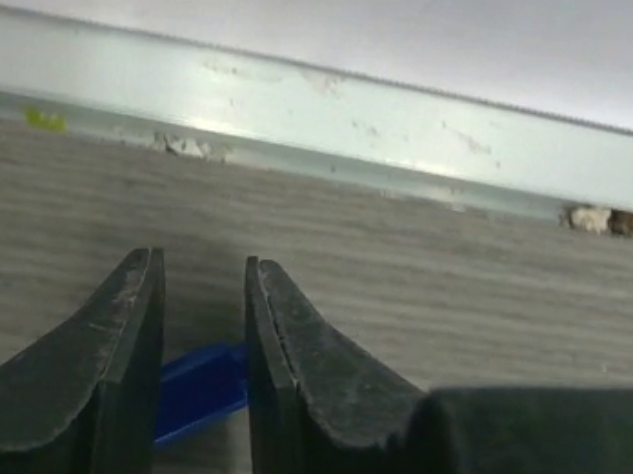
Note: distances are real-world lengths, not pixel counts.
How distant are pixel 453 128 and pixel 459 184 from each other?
0.043 feet

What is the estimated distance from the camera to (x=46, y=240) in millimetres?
147

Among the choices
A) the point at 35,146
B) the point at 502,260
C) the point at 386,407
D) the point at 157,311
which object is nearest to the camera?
the point at 386,407

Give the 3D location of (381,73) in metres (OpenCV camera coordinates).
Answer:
(0.014, -0.037, 0.178)

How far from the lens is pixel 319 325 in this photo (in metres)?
0.106

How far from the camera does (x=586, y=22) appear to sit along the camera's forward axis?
0.601ft

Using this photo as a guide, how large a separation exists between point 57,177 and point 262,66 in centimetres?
5.3

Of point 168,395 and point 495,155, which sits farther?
point 495,155

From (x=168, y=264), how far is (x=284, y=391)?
77mm

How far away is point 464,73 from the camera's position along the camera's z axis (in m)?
0.183

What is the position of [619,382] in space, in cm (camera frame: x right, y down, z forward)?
(6.4, 3.1, 18.2)

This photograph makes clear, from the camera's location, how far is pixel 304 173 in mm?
176

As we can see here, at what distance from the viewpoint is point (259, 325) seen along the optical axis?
106 millimetres

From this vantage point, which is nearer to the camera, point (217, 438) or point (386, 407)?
point (386, 407)

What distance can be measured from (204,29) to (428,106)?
0.054 m

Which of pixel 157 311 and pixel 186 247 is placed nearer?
pixel 157 311

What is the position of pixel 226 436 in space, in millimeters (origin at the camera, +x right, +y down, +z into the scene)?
(-18, 38, 152)

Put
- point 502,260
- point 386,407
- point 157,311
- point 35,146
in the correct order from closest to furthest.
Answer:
point 386,407, point 157,311, point 35,146, point 502,260

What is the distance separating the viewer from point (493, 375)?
17.3cm

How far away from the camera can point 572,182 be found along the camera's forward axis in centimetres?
19.1

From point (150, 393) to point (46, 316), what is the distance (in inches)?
1.60

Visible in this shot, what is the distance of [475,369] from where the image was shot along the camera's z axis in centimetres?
17.2
